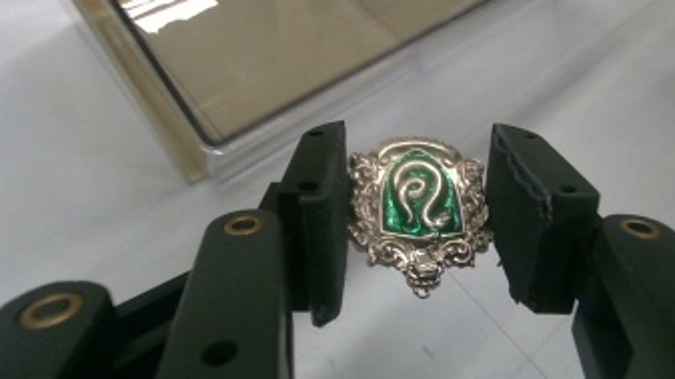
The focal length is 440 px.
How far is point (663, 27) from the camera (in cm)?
28.1
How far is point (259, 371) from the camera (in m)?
0.049
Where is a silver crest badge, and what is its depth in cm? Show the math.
Location: (419, 211)
Edge pixels: (419, 139), (419, 295)
Apparent span = 295 − 139 = 156 px
Physical span ≈ 3.3 cm
Distance = focal length × physical span ÷ apparent span = 440 × 3.3 ÷ 156 = 9.3 cm
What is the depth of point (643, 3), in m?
0.289
